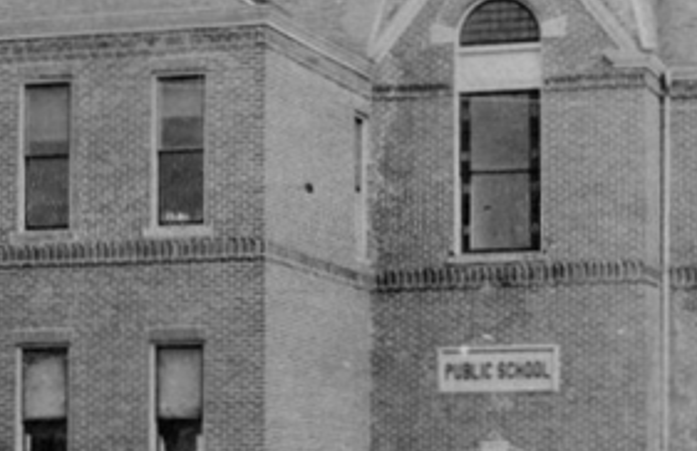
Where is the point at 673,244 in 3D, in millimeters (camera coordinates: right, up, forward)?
(4455, -255, 32832)

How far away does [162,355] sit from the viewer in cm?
2953

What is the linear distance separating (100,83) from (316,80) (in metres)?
2.92

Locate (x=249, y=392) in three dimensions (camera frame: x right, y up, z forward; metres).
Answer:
(-1.20, -2.02, 28.91)

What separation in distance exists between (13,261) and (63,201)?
0.97 meters

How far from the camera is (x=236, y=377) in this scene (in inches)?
1141

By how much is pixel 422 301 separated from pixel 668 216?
3.57 meters

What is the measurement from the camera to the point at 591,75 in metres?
32.2

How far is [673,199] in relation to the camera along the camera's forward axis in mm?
32893

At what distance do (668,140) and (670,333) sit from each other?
266 cm

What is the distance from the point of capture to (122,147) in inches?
1171

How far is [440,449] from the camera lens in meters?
32.3

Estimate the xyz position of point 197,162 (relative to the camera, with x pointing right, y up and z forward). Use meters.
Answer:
(-1.87, 0.78, 29.63)

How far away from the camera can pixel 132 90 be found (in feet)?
97.6

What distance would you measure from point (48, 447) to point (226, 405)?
2505 mm

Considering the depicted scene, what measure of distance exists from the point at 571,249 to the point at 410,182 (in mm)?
2438

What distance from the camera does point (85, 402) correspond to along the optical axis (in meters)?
29.6

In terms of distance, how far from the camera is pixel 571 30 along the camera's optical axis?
32.4m
